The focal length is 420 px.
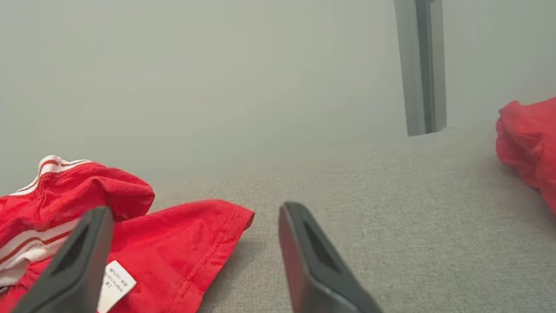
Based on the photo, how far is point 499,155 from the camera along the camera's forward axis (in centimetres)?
40.5

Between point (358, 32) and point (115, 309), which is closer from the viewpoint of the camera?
point (115, 309)

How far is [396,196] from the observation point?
40.0 centimetres

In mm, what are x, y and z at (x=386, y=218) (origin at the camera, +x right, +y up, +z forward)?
(88, -52, 370)

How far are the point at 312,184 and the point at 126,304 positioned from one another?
24.6cm

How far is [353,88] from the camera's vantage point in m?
0.809

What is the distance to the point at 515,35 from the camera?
2.539 feet

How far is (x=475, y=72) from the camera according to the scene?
801mm

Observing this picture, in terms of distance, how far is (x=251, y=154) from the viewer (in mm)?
861

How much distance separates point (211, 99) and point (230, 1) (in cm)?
18.3

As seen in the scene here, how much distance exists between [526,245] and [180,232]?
0.789 feet

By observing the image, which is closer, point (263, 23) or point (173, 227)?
point (173, 227)

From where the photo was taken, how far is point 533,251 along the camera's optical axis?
0.308 m

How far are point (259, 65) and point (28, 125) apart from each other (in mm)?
530

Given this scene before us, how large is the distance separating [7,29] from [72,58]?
147mm

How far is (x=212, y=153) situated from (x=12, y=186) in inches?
20.52

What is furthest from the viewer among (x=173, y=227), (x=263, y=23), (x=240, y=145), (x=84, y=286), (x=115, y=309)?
(x=240, y=145)

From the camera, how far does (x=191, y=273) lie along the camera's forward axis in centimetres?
29.0

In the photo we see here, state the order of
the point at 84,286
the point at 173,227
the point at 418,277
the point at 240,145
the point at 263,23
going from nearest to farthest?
the point at 84,286 < the point at 418,277 < the point at 173,227 < the point at 263,23 < the point at 240,145

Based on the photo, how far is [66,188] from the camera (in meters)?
0.312

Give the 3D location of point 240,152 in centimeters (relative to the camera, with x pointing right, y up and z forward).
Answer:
(-7.9, 0.8, 86.2)

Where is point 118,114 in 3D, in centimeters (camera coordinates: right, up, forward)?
(-33.2, 9.0, 83.5)

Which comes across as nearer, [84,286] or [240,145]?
[84,286]
